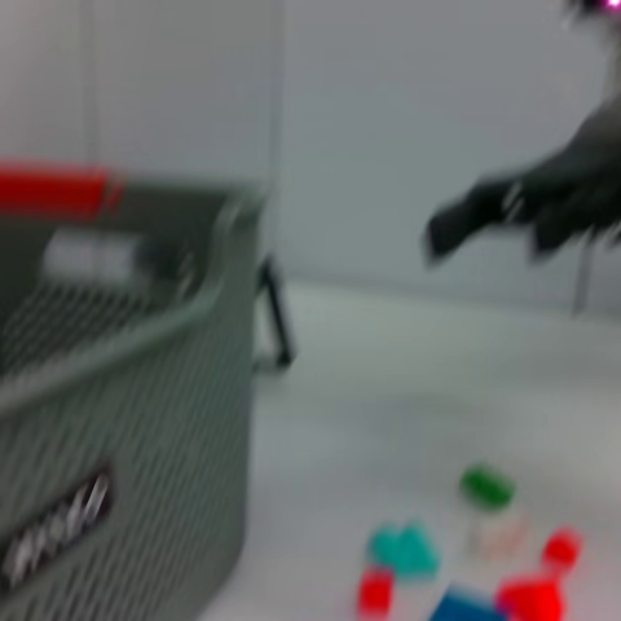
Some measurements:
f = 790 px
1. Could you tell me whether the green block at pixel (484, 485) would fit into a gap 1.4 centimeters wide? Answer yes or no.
No
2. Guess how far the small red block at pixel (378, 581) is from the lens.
39.7 centimeters
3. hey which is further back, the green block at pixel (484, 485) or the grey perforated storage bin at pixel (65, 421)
The green block
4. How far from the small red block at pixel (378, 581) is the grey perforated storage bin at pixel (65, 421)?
20.0 centimeters
